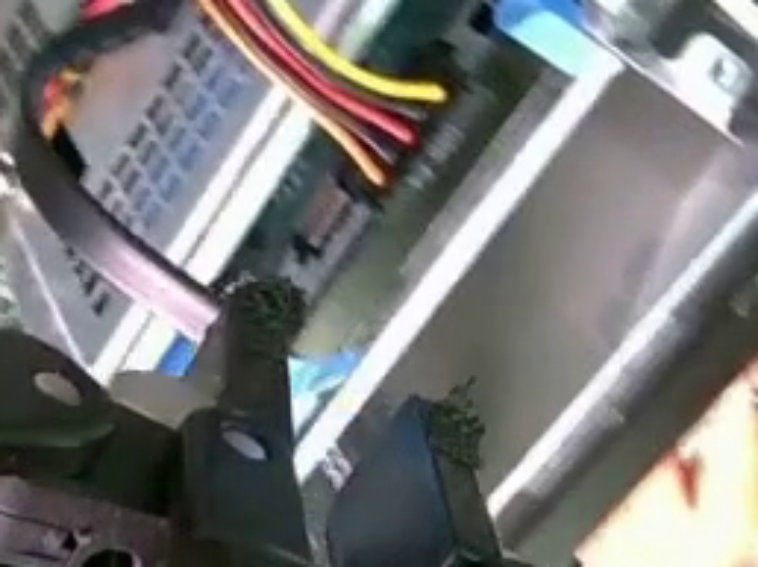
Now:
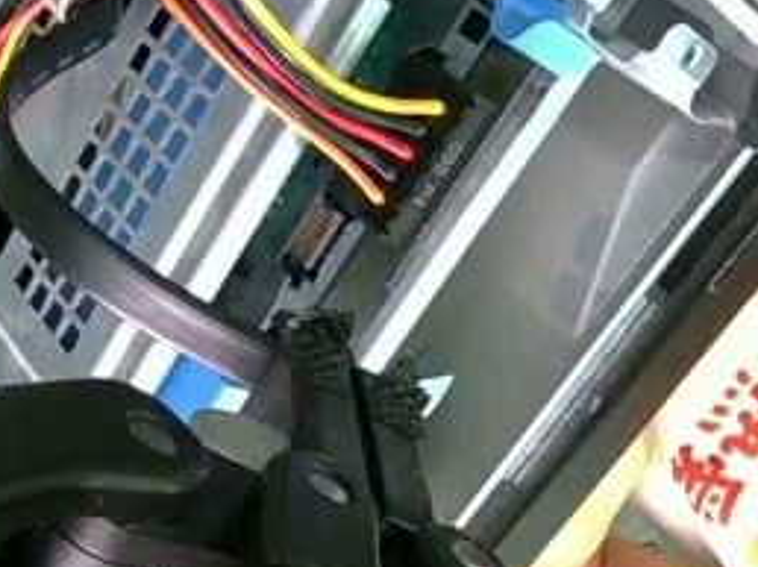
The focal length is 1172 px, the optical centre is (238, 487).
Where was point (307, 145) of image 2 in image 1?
[315, 125]
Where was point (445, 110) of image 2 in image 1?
[444, 95]
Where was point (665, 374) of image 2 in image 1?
[690, 397]
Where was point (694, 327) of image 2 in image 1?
[722, 351]
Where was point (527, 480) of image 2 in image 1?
[542, 491]
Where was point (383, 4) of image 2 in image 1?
out of view
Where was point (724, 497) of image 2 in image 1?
out of view
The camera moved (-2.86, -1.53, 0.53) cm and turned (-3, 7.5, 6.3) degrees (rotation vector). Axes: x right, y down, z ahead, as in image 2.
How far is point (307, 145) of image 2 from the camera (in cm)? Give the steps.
Same point in image 1: (315, 125)
Lens distortion: small
Corrected for the turn = (315, 125) rotated by (3, -7.5, -6.3) degrees = (117, 58)
Parallax in x = 117 - 307 = -190 px
Pixels from centre = 117 - 238 = -121 px
Depth = (focal length * move right - pixels from centre * move ahead) / parallax = (1172 * (-2.86) - (-121) * 0.53) / (-190) = (-3351.92 - (-64.13)) / (-190) = -3287.79 / (-190) = 17.3 cm
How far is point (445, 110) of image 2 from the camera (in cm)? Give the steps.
Same point in image 1: (444, 95)
Lens distortion: small
Corrected for the turn = (444, 95) rotated by (3, -7.5, -6.3) degrees = (244, 19)
Parallax in x = 244 - 445 = -201 px
Pixels from centre = 244 - 238 = 6 px
Depth = (focal length * move right - pixels from centre * move ahead) / parallax = (1172 * (-2.86) - 6 * 0.53) / (-201) = (-3351.92 - 3.18) / (-201) = -3355.1 / (-201) = 16.7 cm
